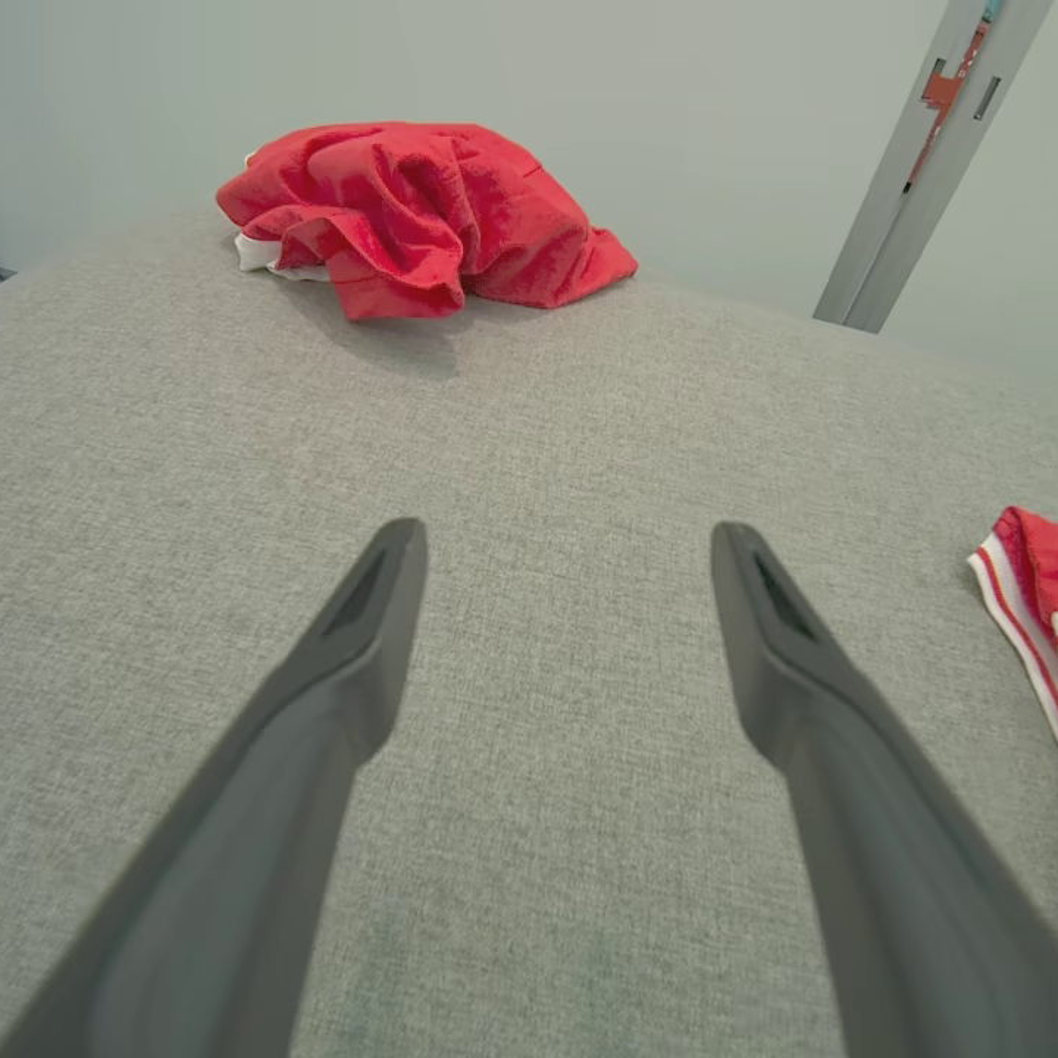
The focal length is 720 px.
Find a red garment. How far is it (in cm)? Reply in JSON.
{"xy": [425, 207], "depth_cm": 29.7}
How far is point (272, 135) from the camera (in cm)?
72.1
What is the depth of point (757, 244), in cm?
71.8
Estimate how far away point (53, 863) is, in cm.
15.7
